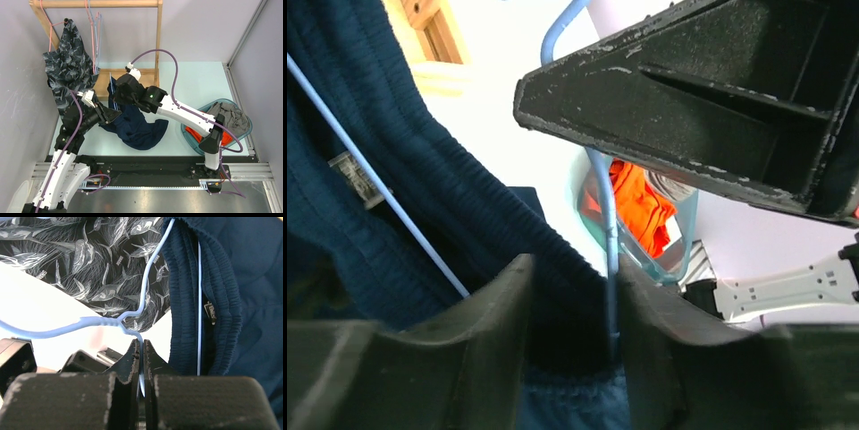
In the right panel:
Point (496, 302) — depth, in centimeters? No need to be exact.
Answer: 9cm or so.
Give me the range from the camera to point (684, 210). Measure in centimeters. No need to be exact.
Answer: The camera is 75cm from point (684, 210).
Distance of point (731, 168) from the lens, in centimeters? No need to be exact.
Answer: Close to 10cm.
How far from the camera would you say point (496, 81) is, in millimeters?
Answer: Depth: 527mm.
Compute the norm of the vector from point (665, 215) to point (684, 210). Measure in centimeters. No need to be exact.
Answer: About 8cm.
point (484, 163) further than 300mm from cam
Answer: yep
